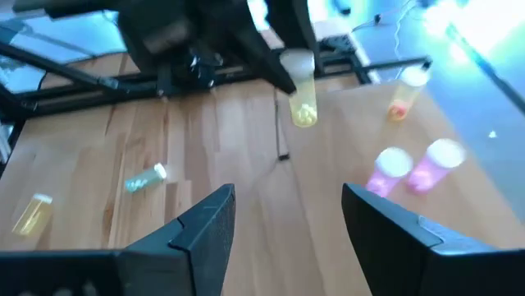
Suppose the image were accidentally flipped horizontally. Would the yellow bottle located at (298, 60) then show up to the right or left of the pink bottle located at (394, 159)?
(A) left
(B) right
(B) right

If I tell you to grab whichever is farther left in the image, which do you take, the yellow bottle located at (298, 60) or the pink bottle located at (394, 159)?
(A) the pink bottle
(B) the yellow bottle
(B) the yellow bottle

If the photo were read like a map with north at the top, which of the pink bottle located at (394, 159) or the yellow bottle located at (298, 60) would be further north?
(A) the pink bottle
(B) the yellow bottle
(B) the yellow bottle

